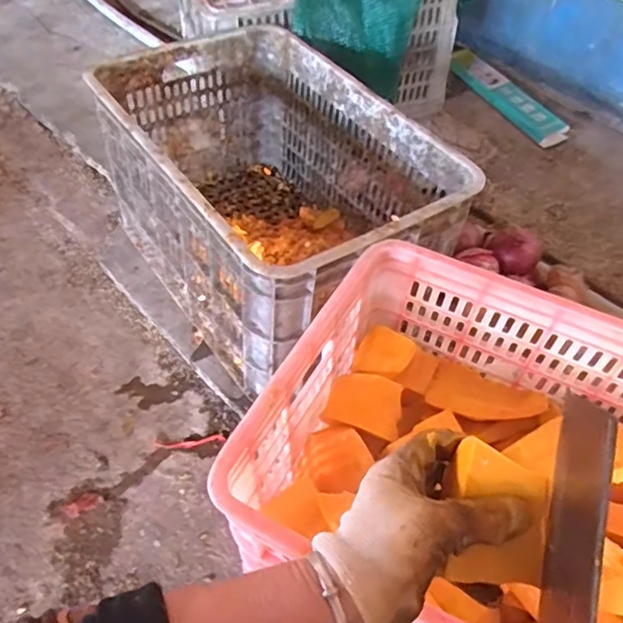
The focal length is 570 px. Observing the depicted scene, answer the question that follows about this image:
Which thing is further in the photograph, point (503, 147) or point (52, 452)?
point (503, 147)

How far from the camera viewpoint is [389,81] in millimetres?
1069

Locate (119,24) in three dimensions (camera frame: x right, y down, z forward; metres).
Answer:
(-0.507, -0.757, 1.513)

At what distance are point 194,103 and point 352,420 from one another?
66.0 cm

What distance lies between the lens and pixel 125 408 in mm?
905

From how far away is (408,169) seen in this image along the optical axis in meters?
0.861

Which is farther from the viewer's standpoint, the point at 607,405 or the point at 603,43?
the point at 603,43

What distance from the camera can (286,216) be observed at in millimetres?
1073

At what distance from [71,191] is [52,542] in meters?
0.706

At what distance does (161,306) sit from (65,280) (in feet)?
0.725

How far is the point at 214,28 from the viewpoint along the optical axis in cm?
97.4

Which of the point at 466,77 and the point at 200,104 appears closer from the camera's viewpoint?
the point at 200,104

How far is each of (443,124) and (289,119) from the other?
0.381 metres

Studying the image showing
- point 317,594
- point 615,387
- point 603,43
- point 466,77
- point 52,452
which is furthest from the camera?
point 466,77

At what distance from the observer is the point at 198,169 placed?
1115 mm

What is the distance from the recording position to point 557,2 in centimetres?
118.1

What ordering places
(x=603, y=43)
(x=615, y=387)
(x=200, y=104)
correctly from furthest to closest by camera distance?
(x=603, y=43) → (x=200, y=104) → (x=615, y=387)

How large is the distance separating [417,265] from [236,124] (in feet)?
1.976

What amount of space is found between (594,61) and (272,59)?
0.677 meters

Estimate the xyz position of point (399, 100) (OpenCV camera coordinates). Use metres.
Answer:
(0.188, -0.451, 1.226)

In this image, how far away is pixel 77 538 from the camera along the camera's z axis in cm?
78.8

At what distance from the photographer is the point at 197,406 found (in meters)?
0.898

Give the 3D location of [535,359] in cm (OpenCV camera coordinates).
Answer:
(26.1, 5.6, 66.8)
